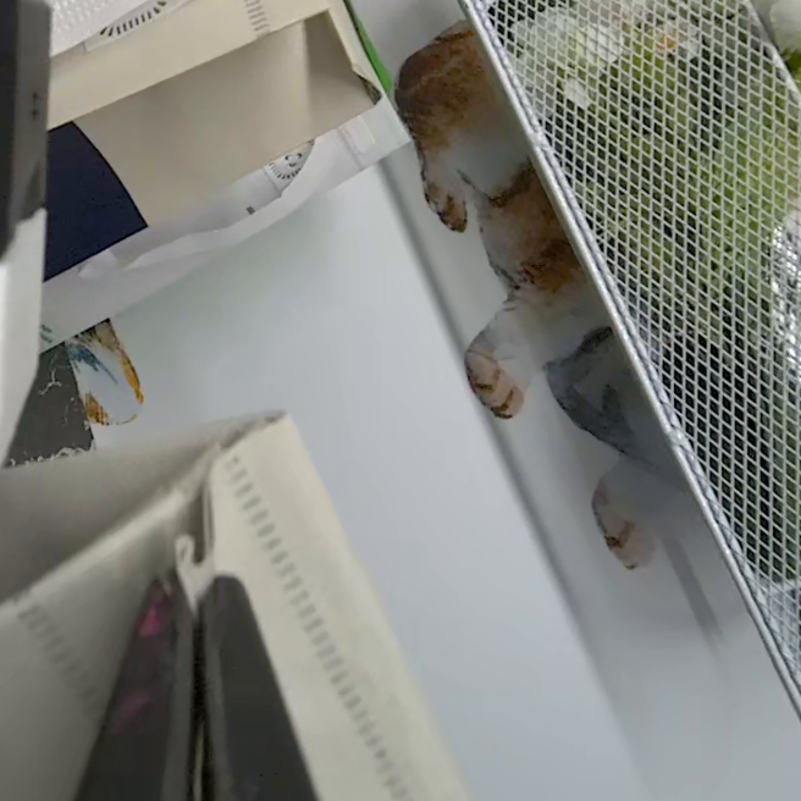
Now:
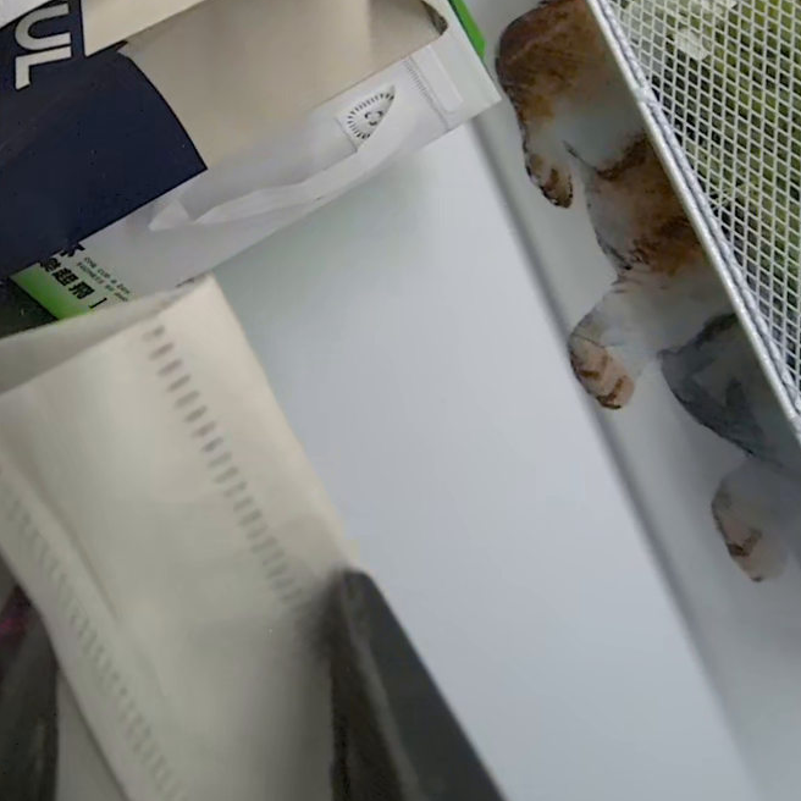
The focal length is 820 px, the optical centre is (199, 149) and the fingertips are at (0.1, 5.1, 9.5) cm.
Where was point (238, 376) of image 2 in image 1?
[305, 497]
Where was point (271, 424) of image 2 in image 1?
[332, 540]
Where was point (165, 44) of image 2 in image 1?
[110, 112]
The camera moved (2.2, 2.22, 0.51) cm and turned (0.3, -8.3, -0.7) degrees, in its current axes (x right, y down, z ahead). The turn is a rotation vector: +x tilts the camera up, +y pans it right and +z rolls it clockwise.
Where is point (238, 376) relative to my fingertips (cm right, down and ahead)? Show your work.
In image 1: (305, 497)
Lens distortion: small
Without the rotation = (305, 497) rotated by (-0.3, 8.3, 0.7) degrees = (425, 515)
Shift in x = 425 - 238 = 187 px
Pixels from centre = 425 - 199 = 226 px
Depth = (focal length * move right - pixels from centre * move ahead) / shift = (820 * 2.2 - 226 * 0.51) / 187 = (1804 - 115.26) / 187 = 1688.74 / 187 = 9.0 cm
Right of the camera ≈ 0.4 cm
Down from the camera ≈ 2.3 cm
From the fingertips = (right, down, depth) - fingertips = (0.4, 2.3, 9.0) - (0.1, 5.1, 9.5) = (0.3, -2.8, -0.5) cm
Is that point where the fingertips would close? no
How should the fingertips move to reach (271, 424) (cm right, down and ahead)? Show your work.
In image 1: (332, 540)
Lens distortion: small
Without the rotation = (332, 540) rotated by (-0.3, 8.3, 0.7) degrees = (453, 561)
Shift in x = 453 - 271 = 182 px
Pixels from centre = 453 - 199 = 254 px
Depth = (focal length * move right - pixels from centre * move ahead) / shift = (820 * 2.2 - 254 * 0.51) / 182 = (1804 - 129.54) / 182 = 1674.46 / 182 = 9.2 cm
Right of the camera ≈ 0.8 cm
Down from the camera ≈ 2.9 cm
From the fingertips = (right, down, depth) - fingertips = (0.8, 2.9, 9.2) - (0.1, 5.1, 9.5) = (0.7, -2.2, -0.3) cm
Is that point where the fingertips would close? no
